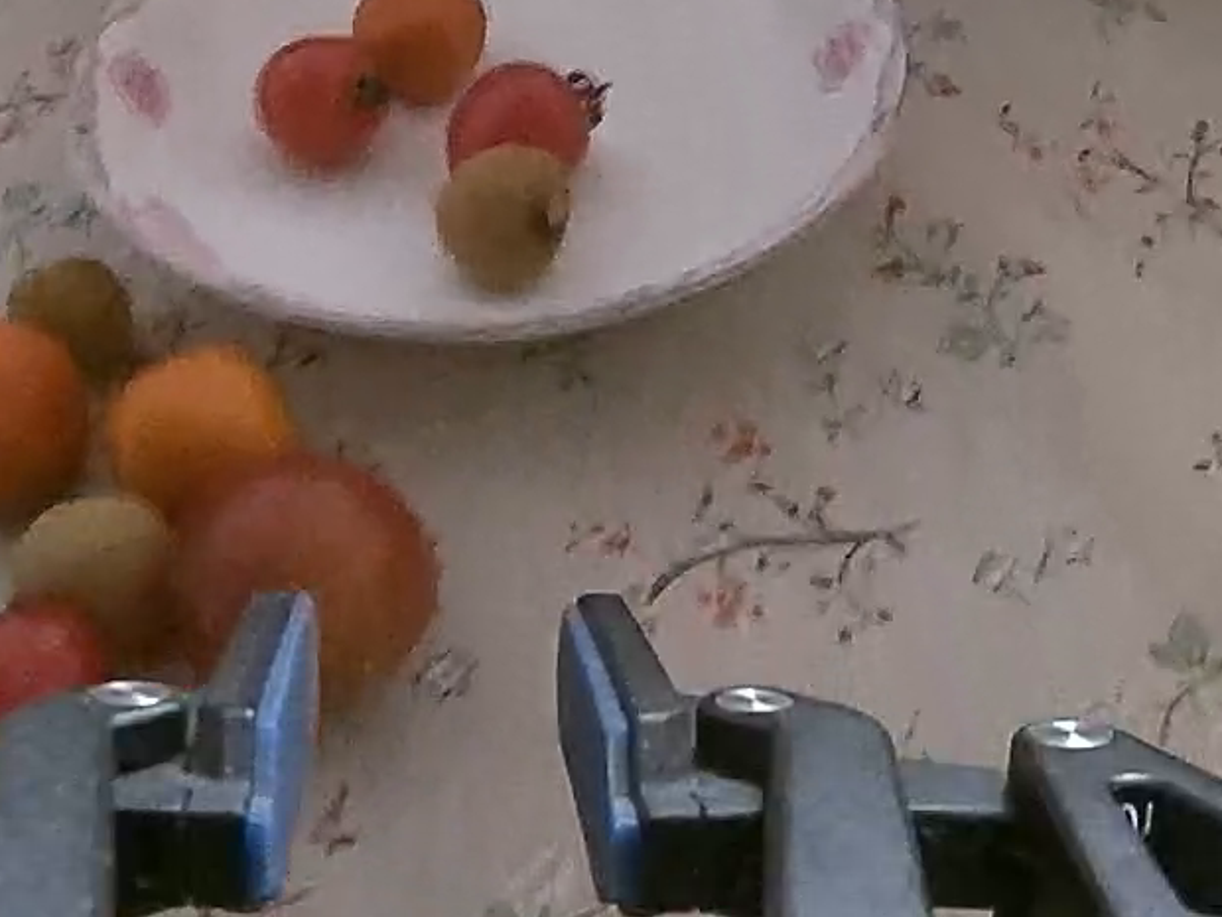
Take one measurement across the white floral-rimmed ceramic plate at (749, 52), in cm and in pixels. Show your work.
Real size: about 17.8 cm
Opposite edges: (75, 87), (903, 87)
Size in pixels = 903 - 75 = 828 px
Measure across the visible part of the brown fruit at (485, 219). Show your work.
Real size: about 2.6 cm
Opposite edges: (436, 219), (568, 219)
Size in pixels = 568 - 436 = 132 px
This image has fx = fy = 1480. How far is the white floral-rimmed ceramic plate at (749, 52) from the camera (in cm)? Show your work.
Distance = focal length * real size / size in pixels = 1480 * 17.8 / 828 = 31.8 cm
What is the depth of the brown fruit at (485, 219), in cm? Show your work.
Distance = focal length * real size / size in pixels = 1480 * 2.6 / 132 = 29.2 cm
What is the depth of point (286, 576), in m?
0.220
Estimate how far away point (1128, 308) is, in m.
0.280
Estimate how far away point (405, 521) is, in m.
0.227
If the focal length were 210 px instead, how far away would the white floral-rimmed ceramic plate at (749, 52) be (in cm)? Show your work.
Distance = focal length * real size / size in pixels = 210 * 17.8 / 828 = 4.5 cm
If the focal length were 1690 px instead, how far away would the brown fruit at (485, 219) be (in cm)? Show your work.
Distance = focal length * real size / size in pixels = 1690 * 2.6 / 132 = 33.3 cm
